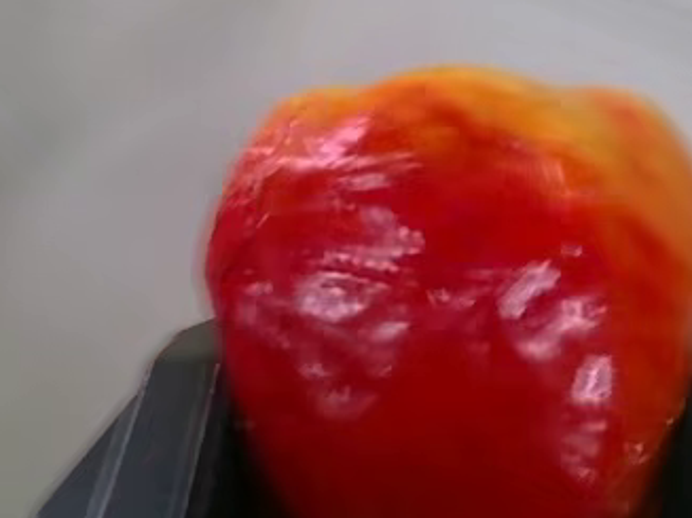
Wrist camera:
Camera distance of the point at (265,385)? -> The camera's distance to the point at (265,385) comes out to 6.6 cm.
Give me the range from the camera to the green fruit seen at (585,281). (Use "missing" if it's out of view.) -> missing
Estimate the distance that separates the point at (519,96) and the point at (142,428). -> Measured in 3D, the distance from the point at (519,96) to the point at (142,428) is 4.3 cm.
